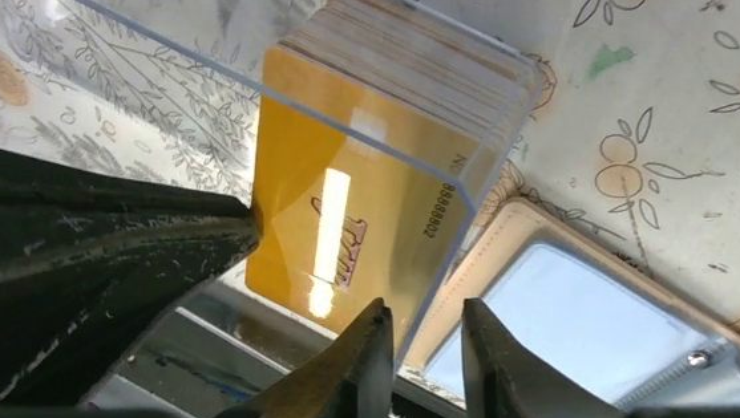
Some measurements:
Q1. Looking at this photo, what's the depth of pixel (395, 68)?
A1. 13.3 cm

Q2. Between pixel (114, 232) and pixel (662, 287), which is further from where the shot was taken?
A2. Pixel (662, 287)

Q3. Along the viewing direction, how far away is pixel (190, 141)?
A3. 22.9 cm

Q4. Could you figure out which of pixel (571, 278) and pixel (130, 276) is farther away?
A4. Pixel (571, 278)

Q5. distance camera pixel (134, 264)
A5. 12.9 cm

Q6. how far away is pixel (130, 276) from pixel (114, 232)
A6. 1.4 cm

Q7. How far would I have to move to get from pixel (190, 141) to pixel (662, 287) in a straight line?
A7. 17.6 cm

